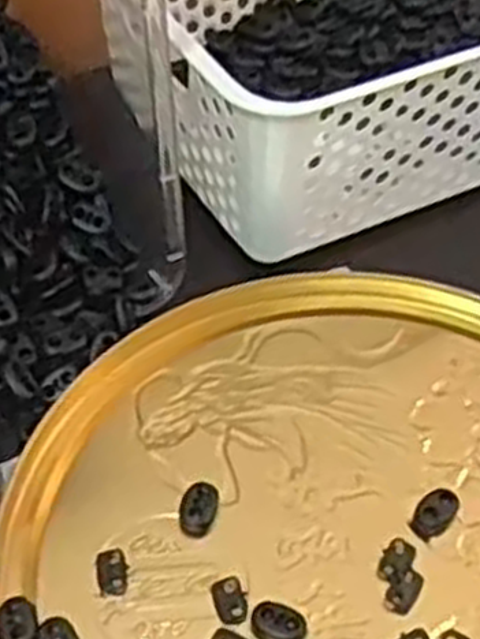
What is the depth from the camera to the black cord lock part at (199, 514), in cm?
45.1
